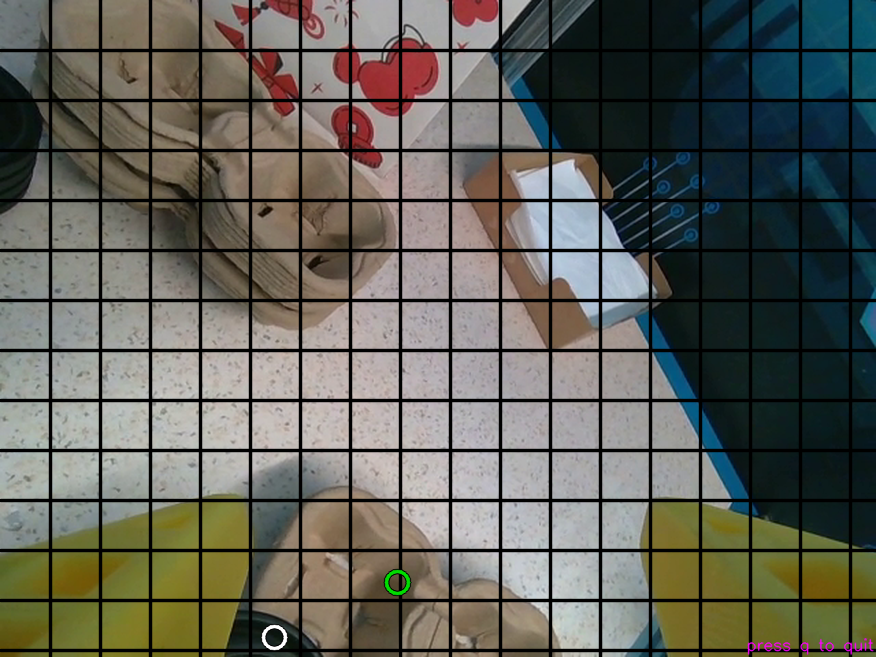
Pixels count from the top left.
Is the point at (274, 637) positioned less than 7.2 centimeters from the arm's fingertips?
no
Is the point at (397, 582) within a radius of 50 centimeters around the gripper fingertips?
yes
